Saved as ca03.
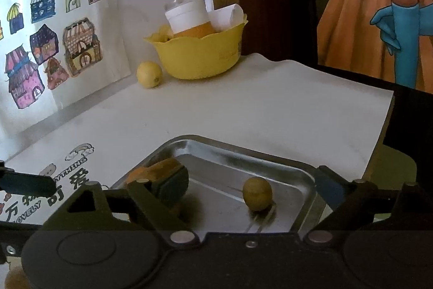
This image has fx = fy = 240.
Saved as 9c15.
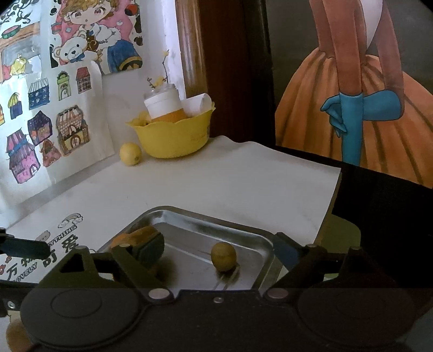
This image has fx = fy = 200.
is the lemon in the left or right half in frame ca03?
left
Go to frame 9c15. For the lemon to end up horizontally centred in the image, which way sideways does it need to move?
right
